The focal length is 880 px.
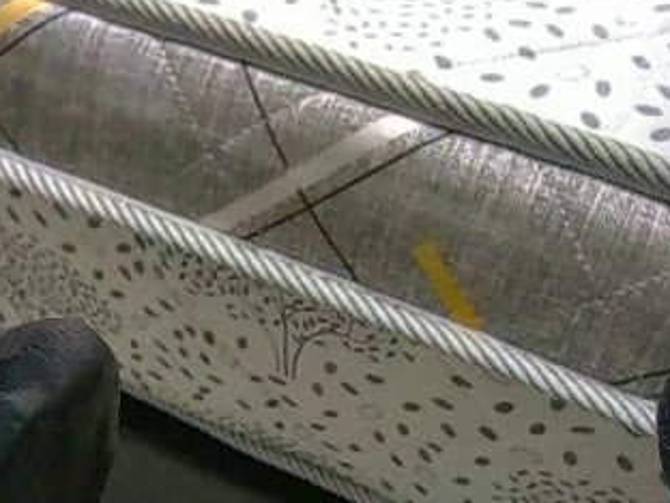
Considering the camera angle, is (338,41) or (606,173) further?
(338,41)

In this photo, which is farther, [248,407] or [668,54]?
[248,407]

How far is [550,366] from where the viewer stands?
0.280 metres

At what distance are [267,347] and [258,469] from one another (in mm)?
115

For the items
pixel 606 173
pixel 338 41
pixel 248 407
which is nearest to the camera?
pixel 606 173

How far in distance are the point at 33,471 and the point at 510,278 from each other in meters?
0.217

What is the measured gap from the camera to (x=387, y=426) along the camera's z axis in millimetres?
343

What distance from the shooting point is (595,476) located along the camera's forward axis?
0.301 meters

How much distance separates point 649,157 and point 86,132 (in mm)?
195

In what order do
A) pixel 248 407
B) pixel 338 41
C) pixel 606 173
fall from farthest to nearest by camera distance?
pixel 248 407
pixel 338 41
pixel 606 173

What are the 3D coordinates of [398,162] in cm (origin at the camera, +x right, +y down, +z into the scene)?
(2.0, -2.8, 27.8)

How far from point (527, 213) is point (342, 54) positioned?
0.257ft

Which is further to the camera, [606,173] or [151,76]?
[151,76]

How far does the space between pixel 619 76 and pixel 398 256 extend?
0.309 feet

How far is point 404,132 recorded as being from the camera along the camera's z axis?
0.278 m

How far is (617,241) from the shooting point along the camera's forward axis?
0.257 meters

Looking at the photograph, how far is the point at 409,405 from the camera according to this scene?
0.325 meters

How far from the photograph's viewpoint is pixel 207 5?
314mm

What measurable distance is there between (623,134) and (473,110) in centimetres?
4.7

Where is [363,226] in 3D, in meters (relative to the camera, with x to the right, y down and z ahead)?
(0.009, -0.008, 0.289)

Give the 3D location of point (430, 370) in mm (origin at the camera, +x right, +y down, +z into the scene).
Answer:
(34, 42, 305)

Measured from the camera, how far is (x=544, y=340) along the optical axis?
0.908 ft

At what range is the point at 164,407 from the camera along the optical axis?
1.419 ft
